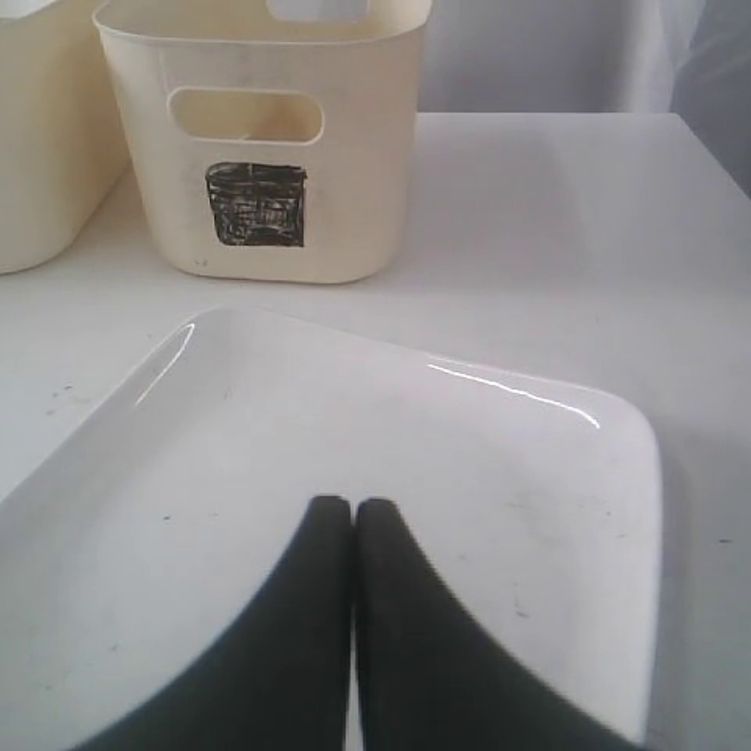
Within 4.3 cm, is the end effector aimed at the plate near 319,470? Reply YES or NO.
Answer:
NO
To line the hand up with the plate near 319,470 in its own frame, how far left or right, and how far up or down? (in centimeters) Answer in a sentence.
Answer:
The in-plane displacement from the gripper axis to the plate near 319,470 amounts to 1.2 cm to the left and 10.2 cm down.
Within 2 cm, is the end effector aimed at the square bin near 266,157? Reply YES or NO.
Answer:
NO
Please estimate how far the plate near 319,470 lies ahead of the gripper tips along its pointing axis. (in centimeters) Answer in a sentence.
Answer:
Ignoring sideways offset, the plate near 319,470 is ahead of the fingertips along the tool axis by 20.3 cm.
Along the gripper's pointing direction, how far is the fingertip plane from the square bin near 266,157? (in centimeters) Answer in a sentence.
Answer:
Along where the gripper points, the separation between its tips and the square bin near 266,157 is 31.5 cm.
